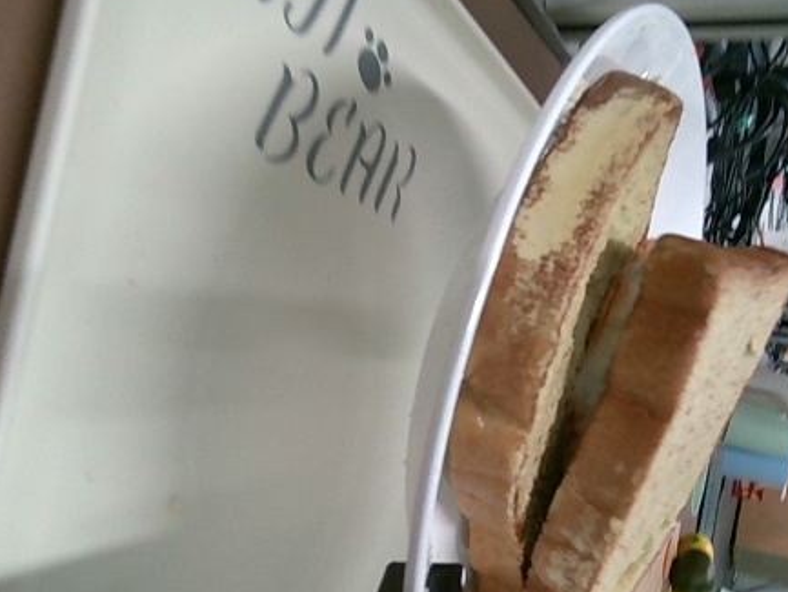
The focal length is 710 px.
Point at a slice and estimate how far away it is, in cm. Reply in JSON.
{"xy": [581, 221], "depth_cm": 13.2}
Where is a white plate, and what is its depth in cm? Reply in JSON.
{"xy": [646, 42], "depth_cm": 17.0}
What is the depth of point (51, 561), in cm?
15.3
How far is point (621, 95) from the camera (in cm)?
14.5
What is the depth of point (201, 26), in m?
0.171
